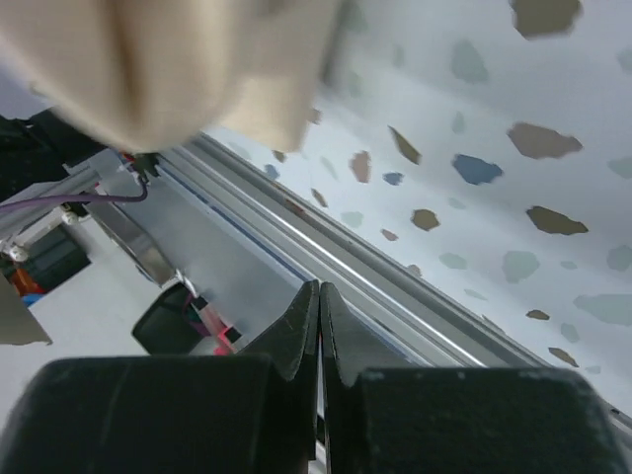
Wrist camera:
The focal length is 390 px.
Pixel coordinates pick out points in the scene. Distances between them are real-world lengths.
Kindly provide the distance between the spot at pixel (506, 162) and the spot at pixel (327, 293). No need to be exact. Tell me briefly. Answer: 8 cm or so.
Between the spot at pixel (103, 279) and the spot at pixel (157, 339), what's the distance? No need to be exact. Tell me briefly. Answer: Approximately 72 cm.
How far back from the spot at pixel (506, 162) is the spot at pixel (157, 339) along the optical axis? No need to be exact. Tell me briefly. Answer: 217 cm more distance.
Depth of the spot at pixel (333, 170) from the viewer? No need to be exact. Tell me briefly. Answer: Its depth is about 21 cm.
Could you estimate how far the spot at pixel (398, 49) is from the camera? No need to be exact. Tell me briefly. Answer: It's 13 cm away.
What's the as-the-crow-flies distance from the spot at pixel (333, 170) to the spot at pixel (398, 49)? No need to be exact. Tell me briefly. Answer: 8 cm or so.
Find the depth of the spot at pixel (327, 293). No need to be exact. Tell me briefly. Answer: Its depth is about 13 cm.
